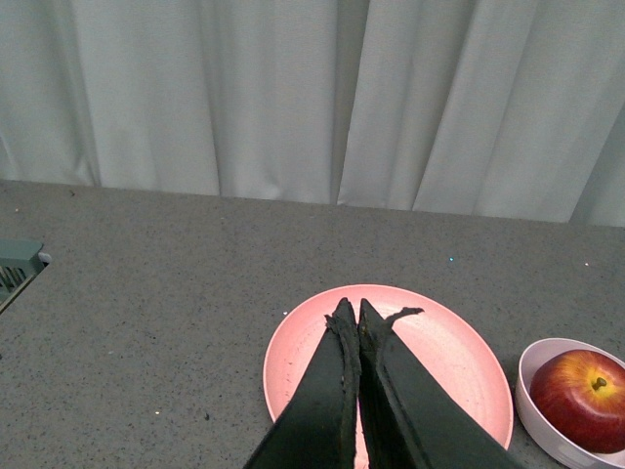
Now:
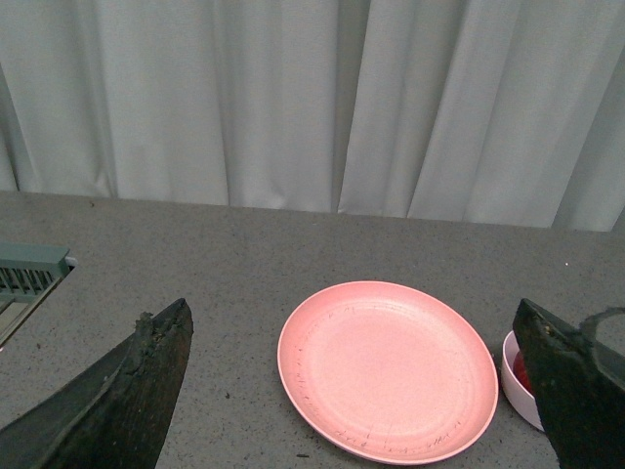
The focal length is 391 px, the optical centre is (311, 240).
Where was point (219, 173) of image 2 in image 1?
[208, 161]
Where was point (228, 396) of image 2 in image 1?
[207, 417]
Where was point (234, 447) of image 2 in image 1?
out of view
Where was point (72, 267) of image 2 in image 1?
[46, 264]
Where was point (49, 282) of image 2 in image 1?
[22, 280]
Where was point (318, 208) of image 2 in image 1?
[317, 199]
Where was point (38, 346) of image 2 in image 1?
[0, 356]
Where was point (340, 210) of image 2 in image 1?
[339, 201]
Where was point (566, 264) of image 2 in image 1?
[586, 264]
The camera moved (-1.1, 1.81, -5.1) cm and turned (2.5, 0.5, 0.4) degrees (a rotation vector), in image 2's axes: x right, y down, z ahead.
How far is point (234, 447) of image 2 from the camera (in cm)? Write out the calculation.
Match in image 1: out of view, so can't triangulate
Estimated depth: about 34.6 cm
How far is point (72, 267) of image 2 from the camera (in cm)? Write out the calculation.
Match in image 1: (46, 264)
Lens distortion: small
With the camera's turn undone = (46, 264) rotated by (-2.5, -0.5, -0.4) degrees = (40, 283)
Disparity in x = 40 - 72 = -32 px
Pixels from centre = 40 - 311 = -271 px
Depth = (focal length * move right - pixels from centre * move ahead) / disparity = (391 * (-1.1) - (-271) * (-5.1)) / (-32) = (-430.1 - 1382.1) / (-32) = -1812.2 / (-32) = 56.6 cm
